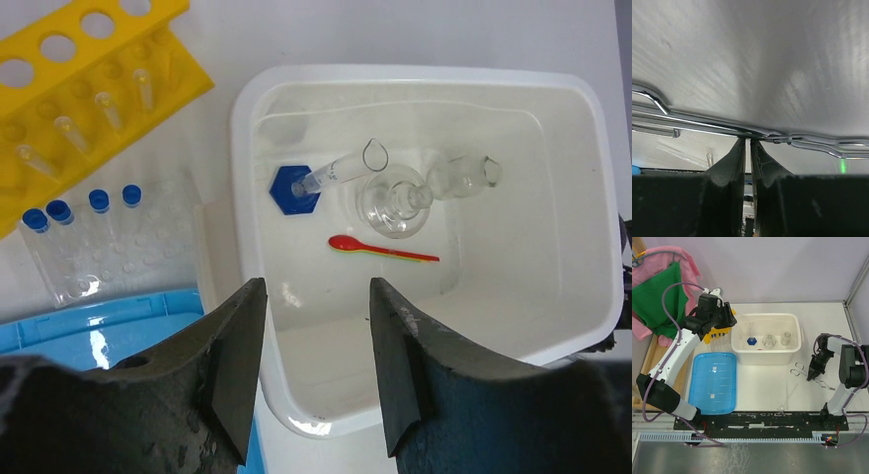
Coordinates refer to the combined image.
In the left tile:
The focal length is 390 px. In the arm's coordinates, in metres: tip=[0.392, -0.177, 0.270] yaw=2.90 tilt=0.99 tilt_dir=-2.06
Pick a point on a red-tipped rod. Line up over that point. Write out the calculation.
Red-tipped rod: pixel (380, 250)
Spot straight below the gripper: (228, 271)
Error right in the image ~ 0.172 m
Error up in the image ~ 0.022 m
Image right, in the arm's axes = (cos(yaw), sin(yaw)) = (cos(2.90), sin(2.90)) = (-0.971, 0.239)
Image up, in the arm's axes = (-sin(yaw), cos(yaw)) = (-0.239, -0.971)
Move = error right * image right + error up * image up = 0.172 * (-0.971, 0.239) + 0.022 * (-0.239, -0.971) = (-0.172, 0.020) m
Goal = tip + move = (0.392, -0.177) + (-0.172, 0.020) = (0.220, -0.157) m
Distance to move = sqrt((-0.172)**2 + 0.020**2) = 0.173 m
Lined up already (within 0.02 m)? 0.173 >= 0.02, so no
